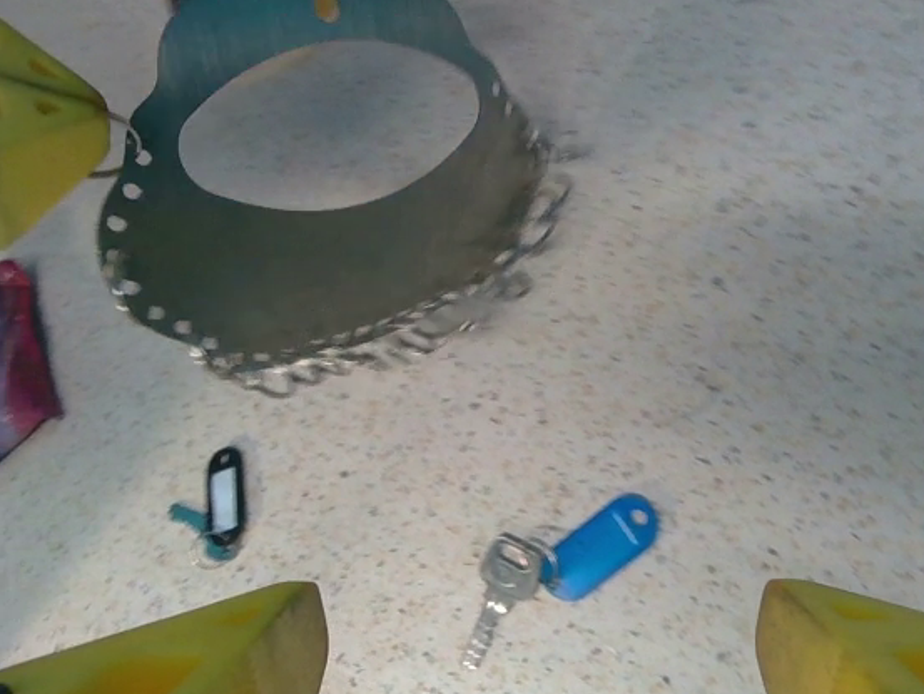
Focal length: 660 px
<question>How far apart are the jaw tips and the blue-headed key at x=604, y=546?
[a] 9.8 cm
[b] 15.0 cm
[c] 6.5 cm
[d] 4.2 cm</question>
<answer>b</answer>
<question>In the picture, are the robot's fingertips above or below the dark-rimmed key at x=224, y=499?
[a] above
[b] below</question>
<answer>b</answer>
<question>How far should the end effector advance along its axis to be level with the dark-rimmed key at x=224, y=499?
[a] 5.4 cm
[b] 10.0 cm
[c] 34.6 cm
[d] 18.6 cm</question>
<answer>d</answer>
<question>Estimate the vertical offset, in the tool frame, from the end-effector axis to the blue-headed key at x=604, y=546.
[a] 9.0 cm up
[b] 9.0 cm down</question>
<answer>b</answer>
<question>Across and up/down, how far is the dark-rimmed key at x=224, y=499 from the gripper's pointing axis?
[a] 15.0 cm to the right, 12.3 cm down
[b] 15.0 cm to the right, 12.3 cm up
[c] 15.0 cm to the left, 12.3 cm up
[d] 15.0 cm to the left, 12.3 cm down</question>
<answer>d</answer>
